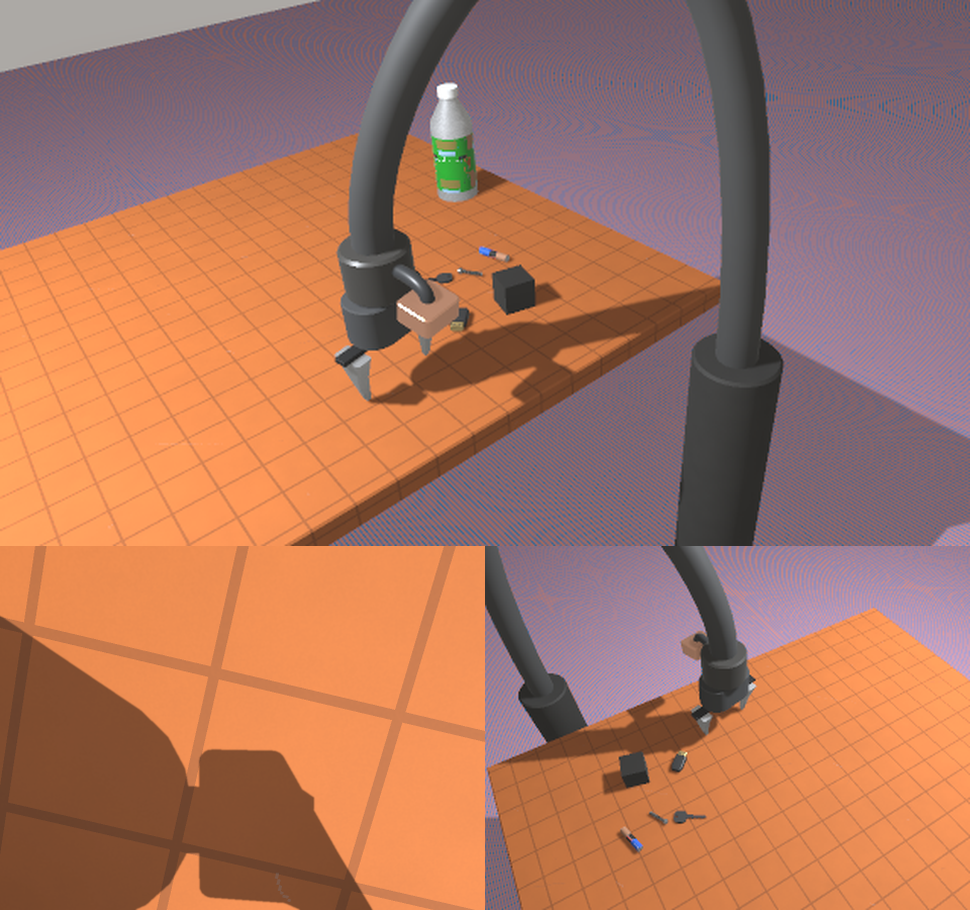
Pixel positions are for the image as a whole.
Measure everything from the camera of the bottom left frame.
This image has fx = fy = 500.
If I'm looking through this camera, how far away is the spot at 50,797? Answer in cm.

12.0 cm.

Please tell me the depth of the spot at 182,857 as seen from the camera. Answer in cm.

12.3 cm.

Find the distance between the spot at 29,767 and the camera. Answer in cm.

11.9 cm.

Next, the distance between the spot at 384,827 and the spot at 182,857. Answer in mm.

50 mm.

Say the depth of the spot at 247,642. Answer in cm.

11.3 cm.

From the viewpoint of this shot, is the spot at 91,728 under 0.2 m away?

Yes.

